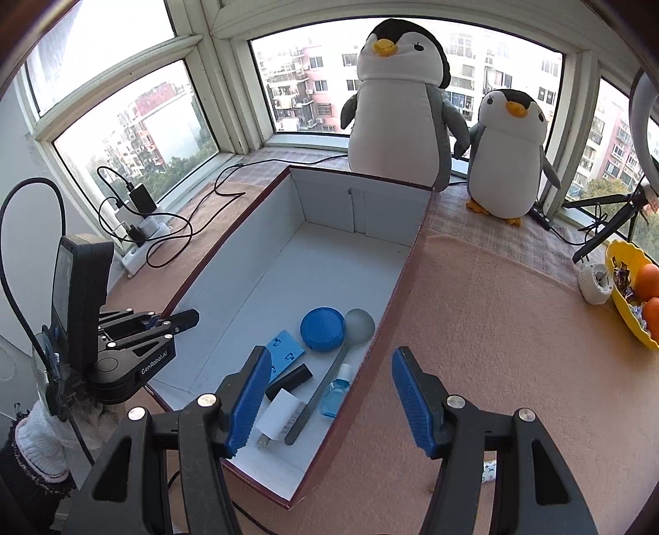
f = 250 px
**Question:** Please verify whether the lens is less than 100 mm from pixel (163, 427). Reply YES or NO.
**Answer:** YES

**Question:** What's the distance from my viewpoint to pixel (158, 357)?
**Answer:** about 156 mm

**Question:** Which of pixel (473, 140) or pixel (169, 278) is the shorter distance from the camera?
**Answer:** pixel (473, 140)

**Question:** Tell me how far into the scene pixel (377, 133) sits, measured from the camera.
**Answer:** about 331 mm

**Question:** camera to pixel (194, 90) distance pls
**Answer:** about 421 mm

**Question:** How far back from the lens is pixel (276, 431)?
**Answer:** about 197 mm

